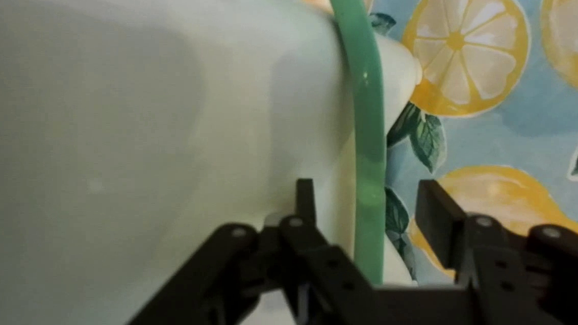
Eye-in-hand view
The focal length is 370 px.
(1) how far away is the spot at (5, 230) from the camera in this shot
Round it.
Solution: The depth is 0.11 metres.
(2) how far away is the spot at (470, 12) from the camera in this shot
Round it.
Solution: The depth is 0.20 metres.
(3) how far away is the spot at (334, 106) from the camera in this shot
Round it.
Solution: The depth is 0.16 metres.
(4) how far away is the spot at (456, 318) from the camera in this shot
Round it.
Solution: The depth is 0.08 metres.
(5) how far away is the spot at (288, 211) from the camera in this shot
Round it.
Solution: The depth is 0.16 metres.
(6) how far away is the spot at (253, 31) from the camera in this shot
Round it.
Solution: The depth is 0.13 metres.
